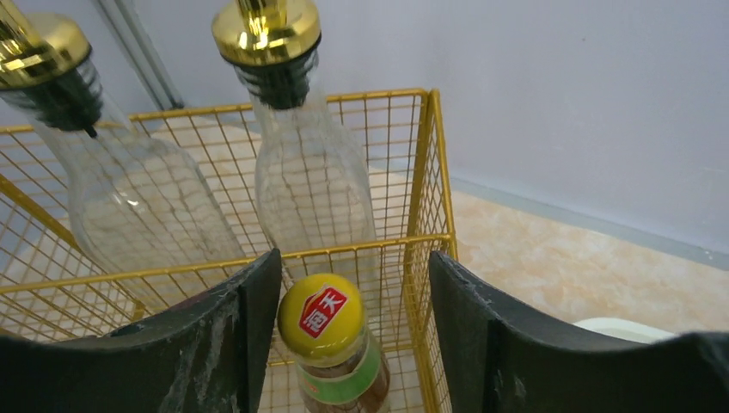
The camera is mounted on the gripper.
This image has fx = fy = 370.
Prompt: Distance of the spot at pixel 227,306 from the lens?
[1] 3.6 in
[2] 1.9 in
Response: 1

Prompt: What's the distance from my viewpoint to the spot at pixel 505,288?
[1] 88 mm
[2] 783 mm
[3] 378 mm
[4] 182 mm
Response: 3

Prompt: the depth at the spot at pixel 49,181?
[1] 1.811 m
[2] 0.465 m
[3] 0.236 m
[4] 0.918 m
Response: 2

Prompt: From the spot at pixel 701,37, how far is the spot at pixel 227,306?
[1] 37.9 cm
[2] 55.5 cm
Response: 1

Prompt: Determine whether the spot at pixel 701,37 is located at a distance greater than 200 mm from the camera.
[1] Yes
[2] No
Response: 1

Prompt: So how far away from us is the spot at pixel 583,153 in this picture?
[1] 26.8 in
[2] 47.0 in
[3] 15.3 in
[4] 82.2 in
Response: 3

